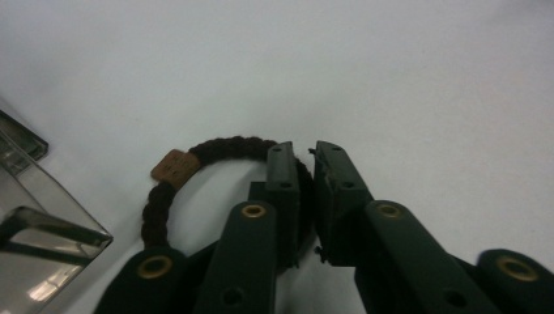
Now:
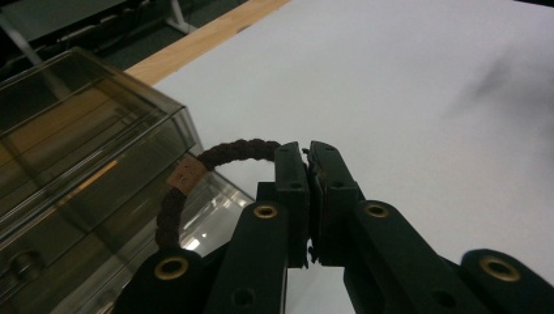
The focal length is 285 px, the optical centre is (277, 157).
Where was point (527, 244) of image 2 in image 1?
out of view
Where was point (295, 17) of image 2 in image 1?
out of view
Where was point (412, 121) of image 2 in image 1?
[431, 27]
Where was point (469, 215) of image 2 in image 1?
[532, 206]
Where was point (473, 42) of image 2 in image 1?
out of view
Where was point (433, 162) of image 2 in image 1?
[465, 102]
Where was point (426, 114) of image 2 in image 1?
[456, 18]
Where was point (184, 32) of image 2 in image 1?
out of view
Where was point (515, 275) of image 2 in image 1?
on the gripper
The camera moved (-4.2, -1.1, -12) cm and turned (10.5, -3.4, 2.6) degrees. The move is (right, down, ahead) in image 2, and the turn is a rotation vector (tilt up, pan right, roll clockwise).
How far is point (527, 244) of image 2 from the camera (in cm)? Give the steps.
In image 1: out of view, so can't triangulate
Depth by eye ≈ 20.4 cm
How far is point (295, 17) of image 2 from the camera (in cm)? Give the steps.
In image 1: out of view, so can't triangulate
Depth by eye ≈ 43.0 cm
